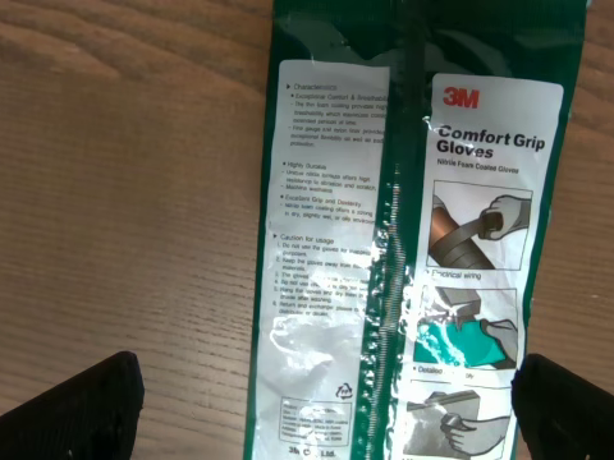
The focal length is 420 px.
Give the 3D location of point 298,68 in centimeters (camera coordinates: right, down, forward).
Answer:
(-0.4, -7.3, 18.7)

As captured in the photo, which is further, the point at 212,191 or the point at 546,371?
the point at 212,191

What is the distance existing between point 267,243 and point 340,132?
2.39 inches

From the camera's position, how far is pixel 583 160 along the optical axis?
19.5 centimetres

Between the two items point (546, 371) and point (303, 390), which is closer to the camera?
point (546, 371)

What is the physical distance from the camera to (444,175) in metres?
0.181

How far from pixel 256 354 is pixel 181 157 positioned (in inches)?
4.03

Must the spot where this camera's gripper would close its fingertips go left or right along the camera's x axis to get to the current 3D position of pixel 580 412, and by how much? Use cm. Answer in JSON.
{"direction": "right", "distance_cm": 4.4}

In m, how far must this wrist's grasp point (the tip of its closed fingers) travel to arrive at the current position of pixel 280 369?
0.112

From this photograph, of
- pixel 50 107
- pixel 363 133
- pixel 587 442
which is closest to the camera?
pixel 587 442

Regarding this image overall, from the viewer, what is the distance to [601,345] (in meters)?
0.204

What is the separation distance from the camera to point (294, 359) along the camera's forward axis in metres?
0.200

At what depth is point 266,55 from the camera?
7.76 inches

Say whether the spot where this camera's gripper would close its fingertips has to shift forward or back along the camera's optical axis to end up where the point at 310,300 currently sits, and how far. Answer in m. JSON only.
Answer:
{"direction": "forward", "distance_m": 0.100}

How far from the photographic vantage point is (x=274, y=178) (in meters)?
0.191

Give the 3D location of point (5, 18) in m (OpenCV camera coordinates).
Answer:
(-0.143, -0.101, 0.201)

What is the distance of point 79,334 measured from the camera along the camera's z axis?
0.217 m

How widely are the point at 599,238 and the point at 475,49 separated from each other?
111 millimetres

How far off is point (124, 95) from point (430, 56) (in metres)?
0.144

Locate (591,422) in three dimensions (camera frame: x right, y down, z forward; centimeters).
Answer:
(4.8, 3.2, 6.7)

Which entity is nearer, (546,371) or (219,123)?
(546,371)

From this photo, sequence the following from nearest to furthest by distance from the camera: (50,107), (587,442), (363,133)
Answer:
(587,442) → (363,133) → (50,107)

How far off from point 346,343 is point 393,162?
8.6 centimetres

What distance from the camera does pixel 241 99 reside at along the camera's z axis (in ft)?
0.655

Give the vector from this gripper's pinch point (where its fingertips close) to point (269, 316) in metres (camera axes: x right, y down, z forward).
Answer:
(-0.021, 0.007, 0.104)

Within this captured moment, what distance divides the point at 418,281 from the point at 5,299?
208 mm

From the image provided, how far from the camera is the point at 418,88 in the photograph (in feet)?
0.587
